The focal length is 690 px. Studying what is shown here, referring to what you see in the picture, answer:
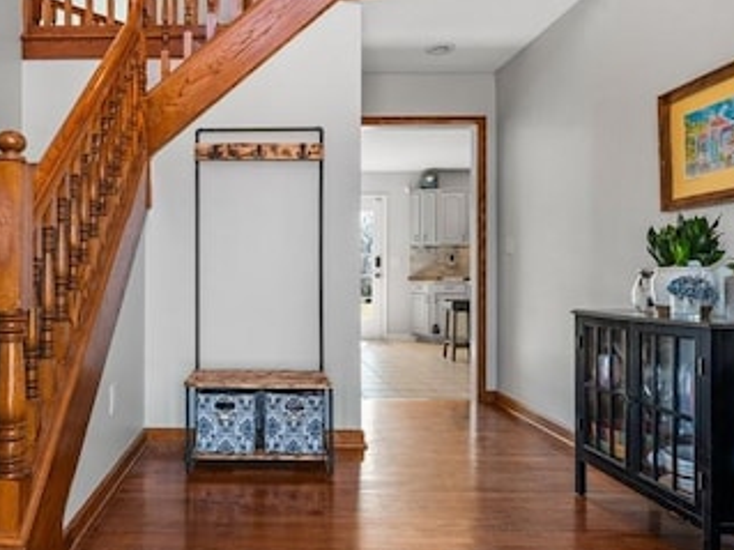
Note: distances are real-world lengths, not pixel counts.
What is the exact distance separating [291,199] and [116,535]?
6.49 feet

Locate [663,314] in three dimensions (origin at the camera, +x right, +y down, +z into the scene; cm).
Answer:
(105, 14, 274)

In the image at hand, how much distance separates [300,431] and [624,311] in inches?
60.5

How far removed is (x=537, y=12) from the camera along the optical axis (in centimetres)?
404

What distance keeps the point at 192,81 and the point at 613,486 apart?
2.83 meters

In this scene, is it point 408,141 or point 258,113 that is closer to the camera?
point 258,113

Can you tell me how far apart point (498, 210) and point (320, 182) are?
2.02 metres

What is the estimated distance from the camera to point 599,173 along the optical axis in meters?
3.80

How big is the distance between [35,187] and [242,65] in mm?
1974

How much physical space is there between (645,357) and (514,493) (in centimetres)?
88

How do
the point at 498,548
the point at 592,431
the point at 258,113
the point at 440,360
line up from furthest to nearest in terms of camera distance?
the point at 440,360 > the point at 258,113 > the point at 592,431 > the point at 498,548

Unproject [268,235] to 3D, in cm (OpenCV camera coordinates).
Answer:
(-56, -22, 376)

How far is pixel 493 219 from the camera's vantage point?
213 inches

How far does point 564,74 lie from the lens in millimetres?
4187

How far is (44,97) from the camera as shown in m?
4.02

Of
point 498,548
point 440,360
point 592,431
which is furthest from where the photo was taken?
point 440,360

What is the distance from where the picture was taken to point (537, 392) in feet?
15.2

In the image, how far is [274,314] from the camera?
3.76m

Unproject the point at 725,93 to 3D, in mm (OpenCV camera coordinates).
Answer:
(1277, -666, 2779)

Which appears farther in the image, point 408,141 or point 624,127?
point 408,141

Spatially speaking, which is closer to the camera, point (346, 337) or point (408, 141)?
point (346, 337)

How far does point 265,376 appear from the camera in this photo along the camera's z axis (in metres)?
3.48

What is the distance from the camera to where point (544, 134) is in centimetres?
451
